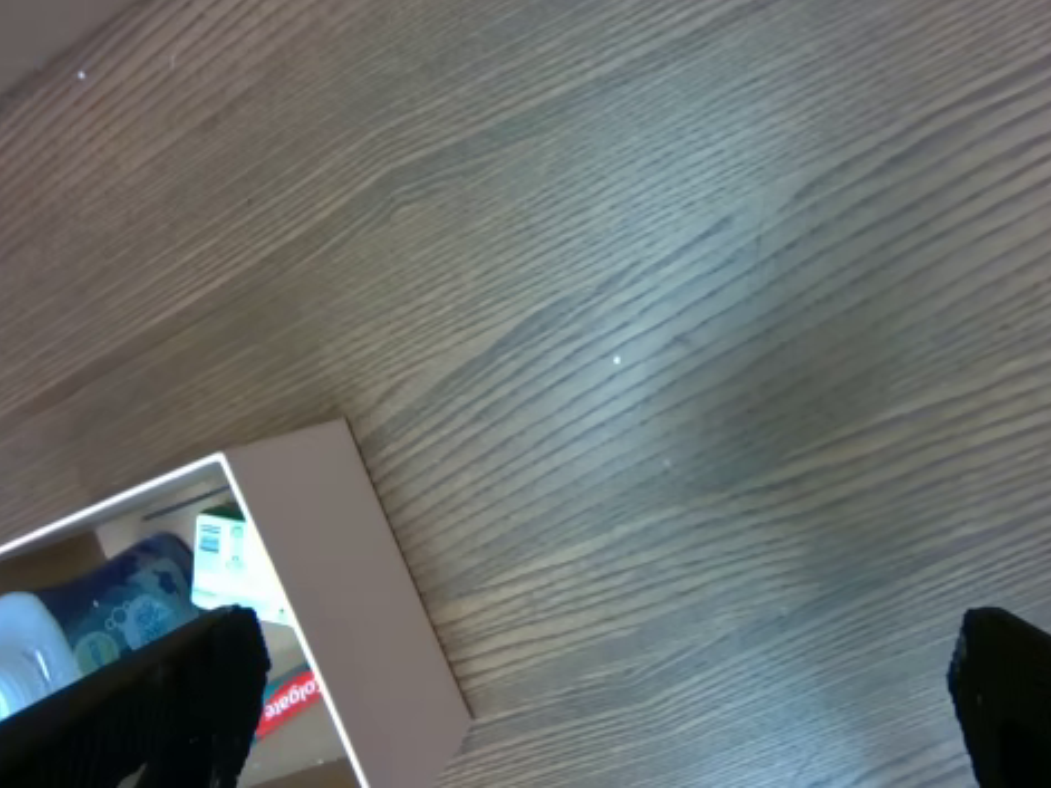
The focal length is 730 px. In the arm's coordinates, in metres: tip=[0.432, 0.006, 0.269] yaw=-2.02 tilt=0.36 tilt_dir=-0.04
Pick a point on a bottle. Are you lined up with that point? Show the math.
Bottle: at (52, 632)
Going straight down, the gripper lands at: (682, 399)
Offset right in the picture ≈ -0.284 m
Offset up in the picture ≈ -0.105 m
Picture right, in the arm's axes = (cos(yaw), sin(yaw)) = (cos(-2.02), sin(-2.02)) = (-0.434, -0.901)
Picture up, in the arm's axes = (-sin(yaw), cos(yaw)) = (0.901, -0.434)
Move = offset right × picture right + offset up × picture up = -0.284 × (-0.434, -0.901) + (-0.105) × (0.901, -0.434) = (0.029, 0.301) m
Target = tip + move = (0.432, 0.006) + (0.029, 0.301) = (0.461, 0.307) m
Distance to move = √(0.029² + 0.301²) = 0.302 m
Lined up (within 0.02 m)? 0.302 ≥ 0.02, so no
